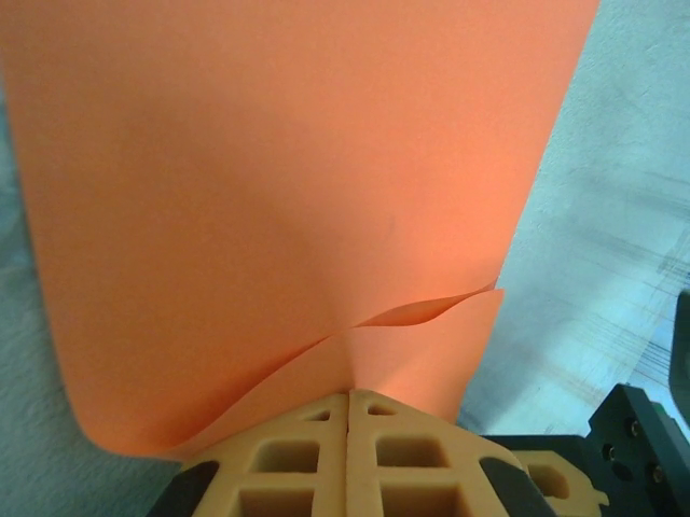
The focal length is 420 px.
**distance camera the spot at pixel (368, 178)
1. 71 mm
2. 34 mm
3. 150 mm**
1

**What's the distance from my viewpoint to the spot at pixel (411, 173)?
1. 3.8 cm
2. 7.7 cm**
2

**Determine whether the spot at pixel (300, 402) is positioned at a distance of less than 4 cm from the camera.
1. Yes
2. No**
2

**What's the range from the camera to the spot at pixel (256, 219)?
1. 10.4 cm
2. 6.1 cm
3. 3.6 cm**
2

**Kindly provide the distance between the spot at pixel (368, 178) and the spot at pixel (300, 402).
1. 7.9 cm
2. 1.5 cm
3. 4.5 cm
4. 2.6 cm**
3

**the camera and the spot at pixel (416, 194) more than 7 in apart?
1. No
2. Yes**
1

